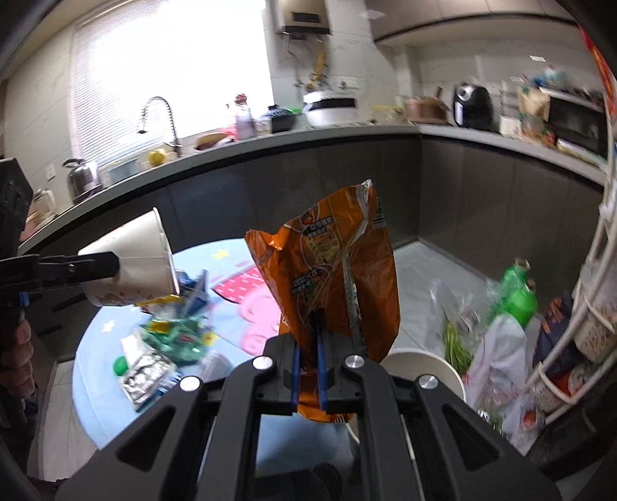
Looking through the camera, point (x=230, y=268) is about 48.5 centimeters away.
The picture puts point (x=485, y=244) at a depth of 101.3 centimeters.
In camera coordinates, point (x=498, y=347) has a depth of 56.1 centimeters.
